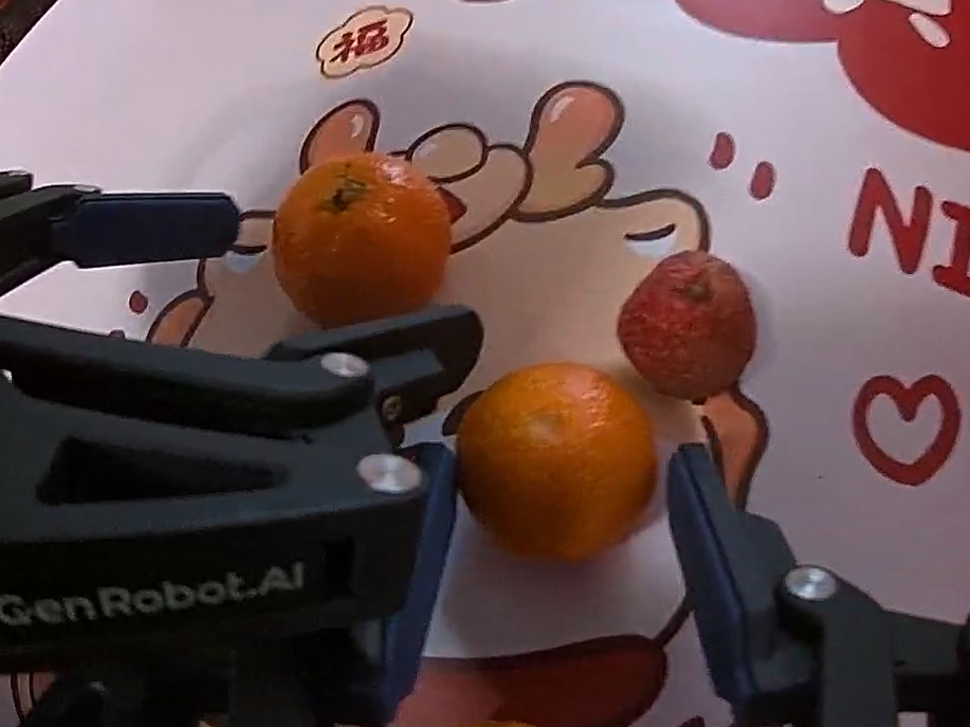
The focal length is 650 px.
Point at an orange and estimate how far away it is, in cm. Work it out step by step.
Location: (555, 449)
Opposite edges: (458, 461), (656, 461)
Size in pixels = 656 - 458 = 198 px
Real size ≈ 3.7 cm
Distance = focal length × real size / size in pixels = 650 × 3.7 / 198 = 12.1 cm
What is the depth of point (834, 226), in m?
0.17
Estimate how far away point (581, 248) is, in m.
0.17
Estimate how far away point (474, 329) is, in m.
0.14
